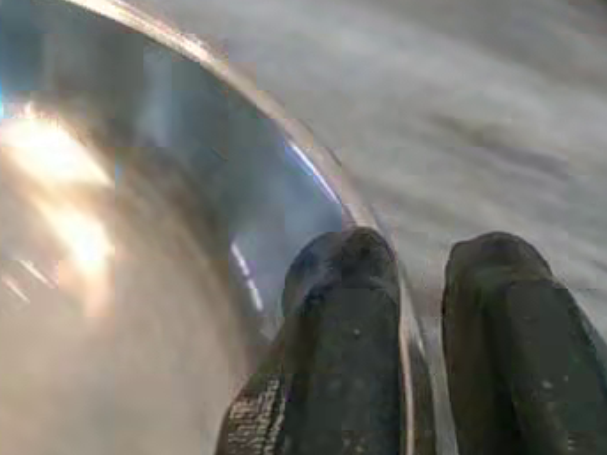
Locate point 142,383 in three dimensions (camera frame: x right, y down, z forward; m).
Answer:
(-0.030, 0.029, 0.137)

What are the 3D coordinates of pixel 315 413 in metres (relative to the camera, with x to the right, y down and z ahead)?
(0.001, 0.016, 0.064)

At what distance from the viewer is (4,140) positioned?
0.522ft

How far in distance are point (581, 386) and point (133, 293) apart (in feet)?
0.337

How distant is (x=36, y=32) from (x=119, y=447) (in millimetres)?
91

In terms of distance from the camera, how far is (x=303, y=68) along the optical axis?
0.211m

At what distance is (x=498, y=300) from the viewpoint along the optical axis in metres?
0.077

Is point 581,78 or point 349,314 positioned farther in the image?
point 581,78

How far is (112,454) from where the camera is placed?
127 mm

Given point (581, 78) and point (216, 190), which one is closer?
point (216, 190)

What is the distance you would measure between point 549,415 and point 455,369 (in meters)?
0.024

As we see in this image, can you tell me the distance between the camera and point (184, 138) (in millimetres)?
159

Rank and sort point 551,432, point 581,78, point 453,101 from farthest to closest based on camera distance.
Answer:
point 581,78 → point 453,101 → point 551,432

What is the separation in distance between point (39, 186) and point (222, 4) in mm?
94

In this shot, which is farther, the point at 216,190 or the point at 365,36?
the point at 365,36

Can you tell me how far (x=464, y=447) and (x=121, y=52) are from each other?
0.119m

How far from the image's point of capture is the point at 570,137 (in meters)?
0.237

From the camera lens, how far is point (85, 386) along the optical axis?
134mm

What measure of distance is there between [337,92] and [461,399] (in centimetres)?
14.0

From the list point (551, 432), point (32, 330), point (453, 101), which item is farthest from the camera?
point (453, 101)

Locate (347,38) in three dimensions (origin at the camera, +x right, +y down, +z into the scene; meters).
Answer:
(0.015, -0.062, 0.233)

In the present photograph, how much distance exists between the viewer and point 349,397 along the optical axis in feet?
0.213

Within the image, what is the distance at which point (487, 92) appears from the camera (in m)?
0.239
